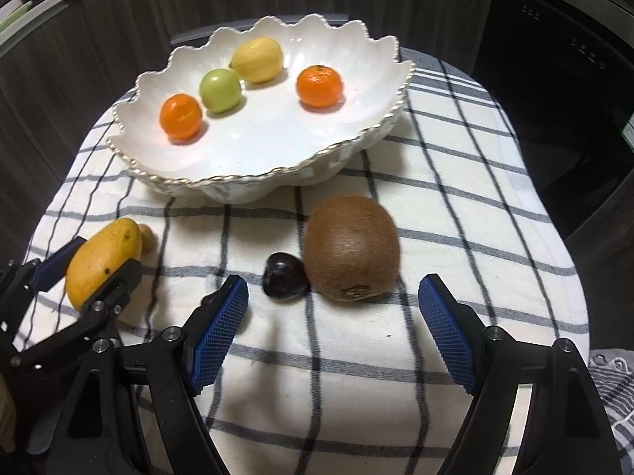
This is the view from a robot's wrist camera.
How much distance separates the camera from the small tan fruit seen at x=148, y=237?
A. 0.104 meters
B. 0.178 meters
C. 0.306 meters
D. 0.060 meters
B
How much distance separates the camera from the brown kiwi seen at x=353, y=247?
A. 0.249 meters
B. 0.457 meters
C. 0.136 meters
C
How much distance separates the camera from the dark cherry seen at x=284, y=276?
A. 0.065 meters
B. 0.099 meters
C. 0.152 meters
C
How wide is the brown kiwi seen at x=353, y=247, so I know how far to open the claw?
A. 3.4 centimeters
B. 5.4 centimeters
B
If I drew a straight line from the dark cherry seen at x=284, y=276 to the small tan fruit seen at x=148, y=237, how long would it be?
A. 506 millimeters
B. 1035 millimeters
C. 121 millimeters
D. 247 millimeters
C
